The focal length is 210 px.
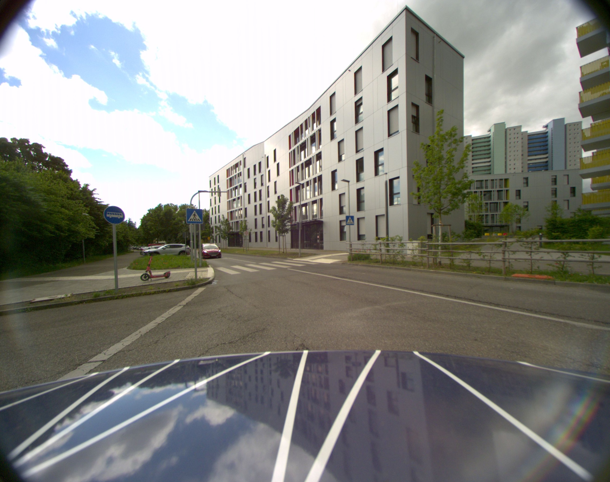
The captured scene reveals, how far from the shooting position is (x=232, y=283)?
887cm

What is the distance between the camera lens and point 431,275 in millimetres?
8433

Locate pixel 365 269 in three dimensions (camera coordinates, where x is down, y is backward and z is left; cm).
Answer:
(133, -1112, -308)

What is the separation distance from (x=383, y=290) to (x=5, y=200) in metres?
18.3

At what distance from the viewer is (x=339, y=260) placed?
1470cm

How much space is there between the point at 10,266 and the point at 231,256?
53.3 feet

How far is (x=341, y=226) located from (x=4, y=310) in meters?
21.3

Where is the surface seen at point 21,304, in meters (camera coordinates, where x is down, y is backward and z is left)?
(1.86, -6.49, 8.63)

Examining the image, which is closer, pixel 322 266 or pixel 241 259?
pixel 322 266

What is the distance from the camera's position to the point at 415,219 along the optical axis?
54.4 feet

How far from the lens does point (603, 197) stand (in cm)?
1812

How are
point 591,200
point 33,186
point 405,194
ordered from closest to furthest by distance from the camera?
point 33,186 < point 405,194 < point 591,200

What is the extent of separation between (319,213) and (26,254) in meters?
23.4

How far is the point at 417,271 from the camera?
9259mm

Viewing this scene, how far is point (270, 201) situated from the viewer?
135 ft

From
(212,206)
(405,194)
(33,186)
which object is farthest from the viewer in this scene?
(212,206)

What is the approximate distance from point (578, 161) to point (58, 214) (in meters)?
38.1

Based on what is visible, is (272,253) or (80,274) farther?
(272,253)

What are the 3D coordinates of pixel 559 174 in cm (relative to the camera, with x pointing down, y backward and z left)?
(-1537, -4823, -5695)

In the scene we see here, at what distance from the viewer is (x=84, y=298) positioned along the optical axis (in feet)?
23.4

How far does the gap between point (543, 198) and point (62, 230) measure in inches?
3074

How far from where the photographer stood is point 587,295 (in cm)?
545
